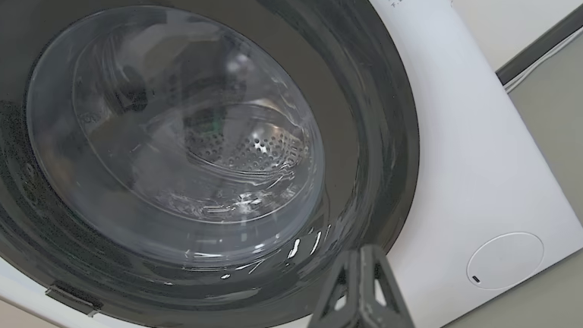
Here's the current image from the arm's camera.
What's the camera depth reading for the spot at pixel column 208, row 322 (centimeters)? 50.7 centimeters
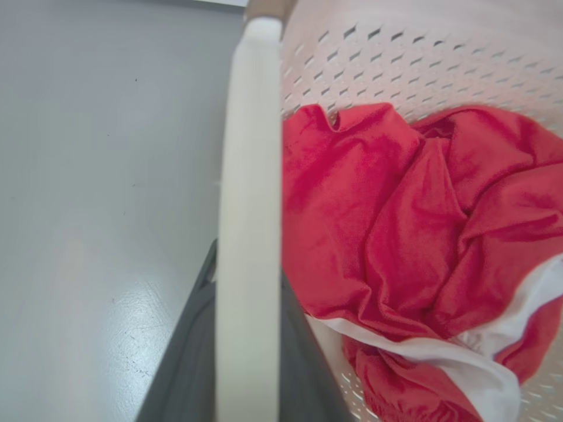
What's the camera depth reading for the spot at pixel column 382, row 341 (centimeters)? 17.6 centimeters
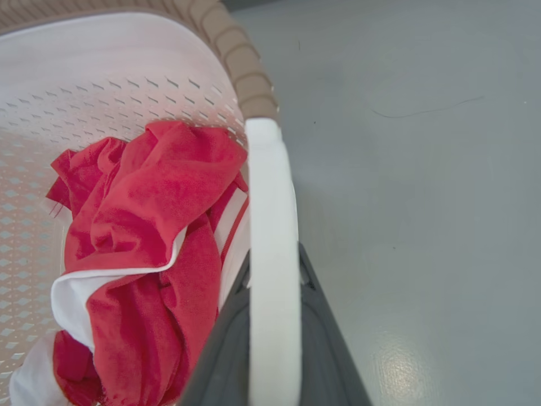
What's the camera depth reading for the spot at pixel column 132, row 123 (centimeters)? 17.3 centimeters
